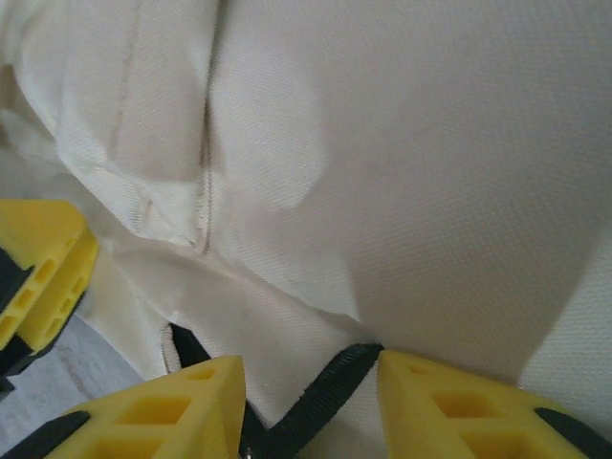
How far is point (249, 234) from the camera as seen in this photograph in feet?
0.358

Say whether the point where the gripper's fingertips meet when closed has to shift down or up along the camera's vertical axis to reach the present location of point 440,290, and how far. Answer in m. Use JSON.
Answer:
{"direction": "up", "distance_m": 0.023}

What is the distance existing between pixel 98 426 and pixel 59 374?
257mm

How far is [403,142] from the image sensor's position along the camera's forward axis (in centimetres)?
8.0

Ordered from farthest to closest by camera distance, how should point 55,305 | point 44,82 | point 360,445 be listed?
point 55,305 → point 44,82 → point 360,445

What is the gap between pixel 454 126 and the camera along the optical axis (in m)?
0.073

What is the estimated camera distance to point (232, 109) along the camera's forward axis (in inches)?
4.08

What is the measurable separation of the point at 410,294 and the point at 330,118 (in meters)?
0.045

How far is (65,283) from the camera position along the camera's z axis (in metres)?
0.179

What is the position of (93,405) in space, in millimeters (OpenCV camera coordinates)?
(-39, 32, 67)

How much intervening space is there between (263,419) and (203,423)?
58mm

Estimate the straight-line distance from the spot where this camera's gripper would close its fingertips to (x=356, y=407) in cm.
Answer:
1.8

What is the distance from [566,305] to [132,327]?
17.2cm

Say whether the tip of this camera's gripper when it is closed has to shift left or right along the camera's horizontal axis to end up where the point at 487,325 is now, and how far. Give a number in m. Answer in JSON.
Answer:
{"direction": "right", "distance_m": 0.036}

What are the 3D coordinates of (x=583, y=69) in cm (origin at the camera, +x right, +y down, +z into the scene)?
(4.5, -2.6, 6.1)

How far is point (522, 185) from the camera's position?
2.68 inches

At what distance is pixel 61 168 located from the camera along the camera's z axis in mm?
185

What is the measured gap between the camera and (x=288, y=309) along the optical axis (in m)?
0.111

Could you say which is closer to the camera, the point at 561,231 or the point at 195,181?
the point at 561,231

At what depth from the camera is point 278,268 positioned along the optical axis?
0.104 metres

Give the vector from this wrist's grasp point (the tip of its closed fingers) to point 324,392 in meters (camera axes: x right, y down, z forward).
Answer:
(0.003, 0.005, -0.002)

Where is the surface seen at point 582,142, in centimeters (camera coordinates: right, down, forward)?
(4.6, -1.5, 6.2)

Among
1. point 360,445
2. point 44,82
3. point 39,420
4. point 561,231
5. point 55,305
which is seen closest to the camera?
point 561,231

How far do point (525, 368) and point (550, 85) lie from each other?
53 mm

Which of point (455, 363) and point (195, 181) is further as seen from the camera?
point (195, 181)

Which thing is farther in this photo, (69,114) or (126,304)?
(126,304)
